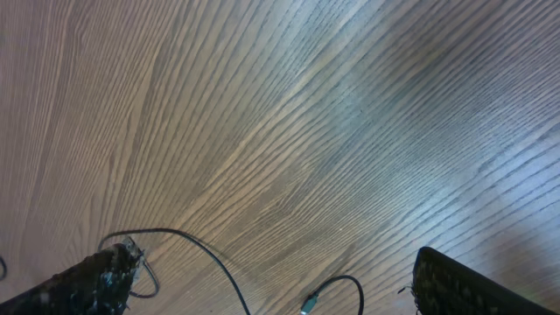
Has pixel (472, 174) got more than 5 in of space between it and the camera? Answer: Yes.
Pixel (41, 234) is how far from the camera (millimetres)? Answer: 512
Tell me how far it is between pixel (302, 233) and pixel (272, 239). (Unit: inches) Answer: 1.6
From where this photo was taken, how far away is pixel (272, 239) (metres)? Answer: 0.345
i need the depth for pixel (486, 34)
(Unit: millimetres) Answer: 200
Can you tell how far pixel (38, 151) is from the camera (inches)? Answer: 16.3
